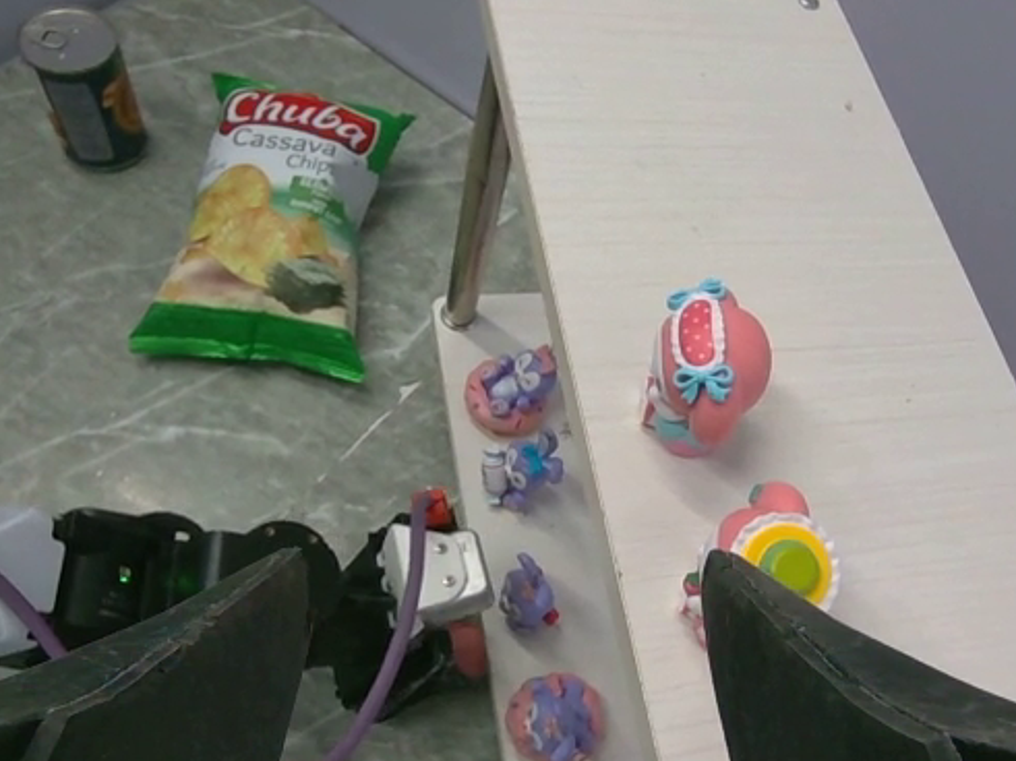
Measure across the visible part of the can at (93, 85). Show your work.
True size ≈ 6.6 cm
Opposite edges: (50, 104), (126, 71)
Size in the image = √((126 - 50)² + (104 - 71)²) = 83 px
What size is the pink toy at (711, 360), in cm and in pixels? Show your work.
True size ≈ 6.0 cm
Opposite edges: (689, 455), (728, 292)
Size in the image = √((728 - 689)² + (455 - 292)²) = 168 px
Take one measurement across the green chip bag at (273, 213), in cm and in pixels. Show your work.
True size ≈ 23.3 cm
Opposite edges: (246, 359), (297, 93)
Size in the image = √((297 - 246)² + (359 - 93)²) = 271 px
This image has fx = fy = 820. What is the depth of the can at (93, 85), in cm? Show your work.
Distance = focal length · true size / size in the image = 820 · 6.6 / 83 = 65.2 cm
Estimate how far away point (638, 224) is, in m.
0.349
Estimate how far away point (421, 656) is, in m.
0.480
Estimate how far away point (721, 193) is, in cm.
36.5
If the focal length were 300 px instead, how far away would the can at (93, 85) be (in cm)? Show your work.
Distance = focal length · true size / size in the image = 300 · 6.6 / 83 = 23.9 cm
